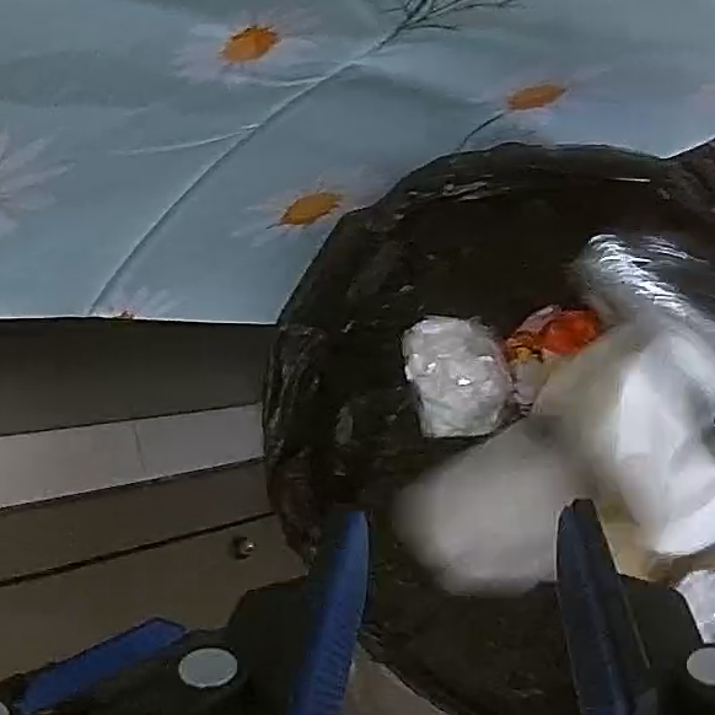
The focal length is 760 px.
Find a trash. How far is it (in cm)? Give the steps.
Location: (452, 363)
Edges: (453, 317), (462, 436)
Apparent span = sqrt((462 - 453)^2 + (436 - 317)^2) = 119 px
Physical span ≈ 5.7 cm
Depth = focal length * physical span / apparent span = 760 * 5.7 / 119 = 36.4 cm
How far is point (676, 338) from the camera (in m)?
0.28
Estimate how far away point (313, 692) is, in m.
0.08
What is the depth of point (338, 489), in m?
0.35
